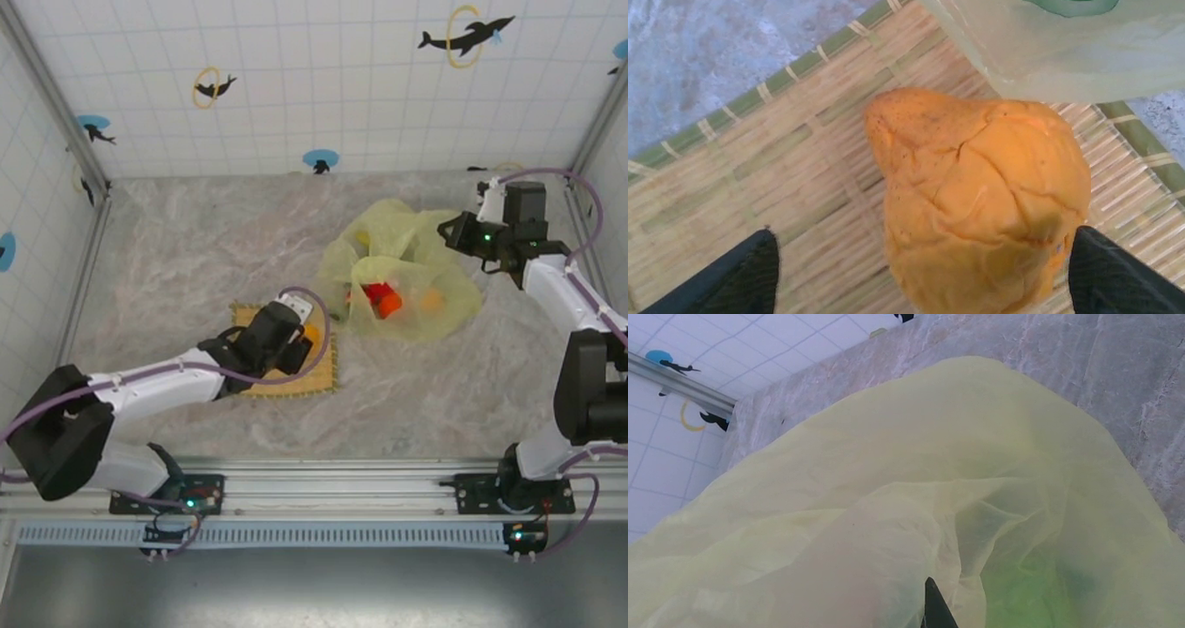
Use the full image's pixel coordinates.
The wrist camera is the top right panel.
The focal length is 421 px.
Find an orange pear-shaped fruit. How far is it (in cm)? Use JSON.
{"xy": [979, 200], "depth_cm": 10.1}
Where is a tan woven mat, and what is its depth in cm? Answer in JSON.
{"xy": [738, 169], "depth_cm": 17.9}
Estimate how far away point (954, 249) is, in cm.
10.1
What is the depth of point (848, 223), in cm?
16.7
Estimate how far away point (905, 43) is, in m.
0.181
